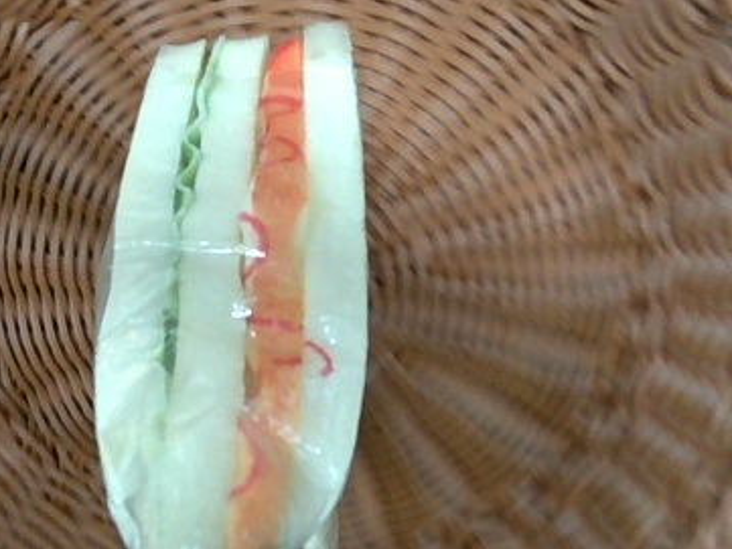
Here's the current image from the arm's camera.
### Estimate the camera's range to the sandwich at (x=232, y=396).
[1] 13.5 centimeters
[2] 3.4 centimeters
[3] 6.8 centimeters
[1]

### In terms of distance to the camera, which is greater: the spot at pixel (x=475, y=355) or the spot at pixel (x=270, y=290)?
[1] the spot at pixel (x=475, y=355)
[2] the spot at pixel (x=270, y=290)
[1]

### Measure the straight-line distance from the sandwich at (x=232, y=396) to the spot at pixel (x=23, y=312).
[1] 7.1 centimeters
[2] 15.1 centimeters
[2]

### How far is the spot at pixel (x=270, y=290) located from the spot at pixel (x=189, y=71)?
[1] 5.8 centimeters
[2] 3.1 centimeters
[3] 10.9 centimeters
[1]

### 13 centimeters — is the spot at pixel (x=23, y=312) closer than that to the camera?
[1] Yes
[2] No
[2]

